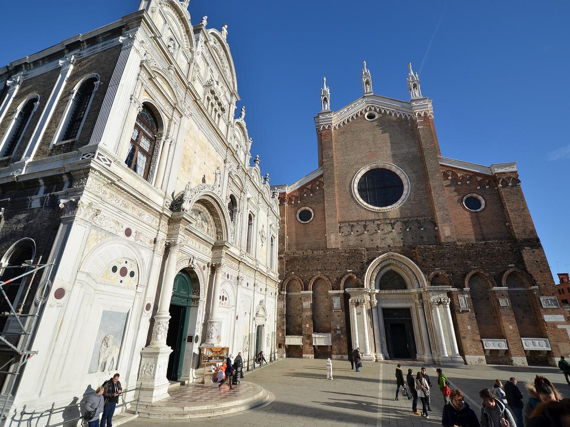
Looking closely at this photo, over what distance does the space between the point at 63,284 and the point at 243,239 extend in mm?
10986

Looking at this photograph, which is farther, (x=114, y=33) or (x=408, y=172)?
(x=408, y=172)

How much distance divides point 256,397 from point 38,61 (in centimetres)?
1511

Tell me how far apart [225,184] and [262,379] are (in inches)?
380

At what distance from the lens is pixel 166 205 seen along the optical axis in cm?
1014

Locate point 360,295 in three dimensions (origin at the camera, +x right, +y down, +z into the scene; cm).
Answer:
(524, 576, 2057)

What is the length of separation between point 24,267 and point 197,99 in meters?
9.02

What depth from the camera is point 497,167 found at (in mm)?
22293

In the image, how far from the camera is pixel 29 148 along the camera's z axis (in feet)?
28.8

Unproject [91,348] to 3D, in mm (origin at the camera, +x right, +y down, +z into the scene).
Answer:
(-4835, 3367, 7003)

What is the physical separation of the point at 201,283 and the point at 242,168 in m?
7.97

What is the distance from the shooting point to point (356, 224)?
23329mm

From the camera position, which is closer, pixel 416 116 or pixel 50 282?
pixel 50 282

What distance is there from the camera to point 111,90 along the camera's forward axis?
28.6 feet

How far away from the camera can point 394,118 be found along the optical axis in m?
26.4

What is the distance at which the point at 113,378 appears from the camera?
6.42 metres

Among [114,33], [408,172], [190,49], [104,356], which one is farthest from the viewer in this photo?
[408,172]

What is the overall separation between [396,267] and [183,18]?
65.5ft

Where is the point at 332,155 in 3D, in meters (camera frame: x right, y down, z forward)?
(4.22, -5.17, 25.96)

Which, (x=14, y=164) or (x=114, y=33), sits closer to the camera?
(x=14, y=164)

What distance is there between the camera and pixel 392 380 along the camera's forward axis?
44.9ft

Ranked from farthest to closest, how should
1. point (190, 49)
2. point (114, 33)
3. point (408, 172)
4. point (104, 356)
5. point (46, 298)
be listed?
point (408, 172) → point (190, 49) → point (114, 33) → point (104, 356) → point (46, 298)

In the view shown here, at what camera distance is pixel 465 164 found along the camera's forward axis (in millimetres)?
23134
